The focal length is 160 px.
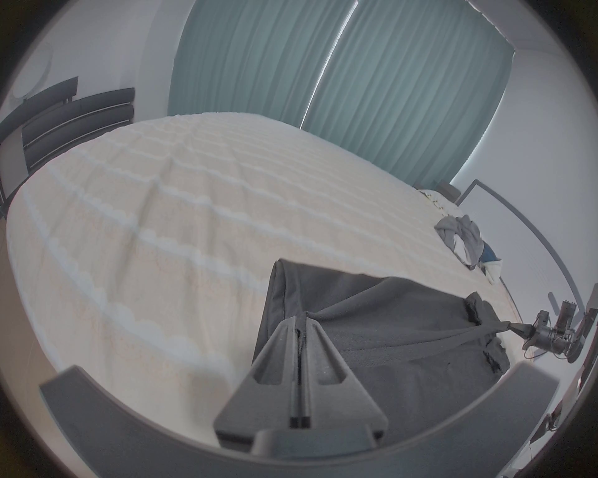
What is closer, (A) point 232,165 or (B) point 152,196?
(B) point 152,196

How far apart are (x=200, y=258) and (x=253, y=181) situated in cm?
17.4

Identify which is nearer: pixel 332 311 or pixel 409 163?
pixel 332 311

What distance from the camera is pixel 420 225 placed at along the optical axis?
46.7cm

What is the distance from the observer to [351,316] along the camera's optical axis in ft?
0.480

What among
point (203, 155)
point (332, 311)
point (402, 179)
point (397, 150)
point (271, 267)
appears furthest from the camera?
point (402, 179)

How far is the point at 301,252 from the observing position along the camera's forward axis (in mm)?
191

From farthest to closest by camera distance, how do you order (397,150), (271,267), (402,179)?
1. (402,179)
2. (397,150)
3. (271,267)

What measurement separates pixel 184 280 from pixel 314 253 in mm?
141

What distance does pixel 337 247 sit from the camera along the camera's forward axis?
0.221 m

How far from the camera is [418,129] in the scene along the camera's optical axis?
1141 mm

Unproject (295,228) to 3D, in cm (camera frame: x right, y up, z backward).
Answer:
(-0.4, 1.4, -21.7)

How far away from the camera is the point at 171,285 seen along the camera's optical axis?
0.357ft

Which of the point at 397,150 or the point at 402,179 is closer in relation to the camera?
the point at 397,150

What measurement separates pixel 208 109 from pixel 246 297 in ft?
6.880

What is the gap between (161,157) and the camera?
0.220 metres

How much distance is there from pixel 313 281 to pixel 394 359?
0.119m

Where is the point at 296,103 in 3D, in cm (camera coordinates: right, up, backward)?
(-1.2, 123.8, -121.1)

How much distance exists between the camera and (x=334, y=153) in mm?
712

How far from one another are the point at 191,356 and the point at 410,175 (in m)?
1.997

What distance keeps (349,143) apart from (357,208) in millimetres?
1373

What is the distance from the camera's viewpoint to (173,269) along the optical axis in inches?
4.67

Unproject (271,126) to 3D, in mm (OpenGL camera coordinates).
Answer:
(-136, 560, -701)
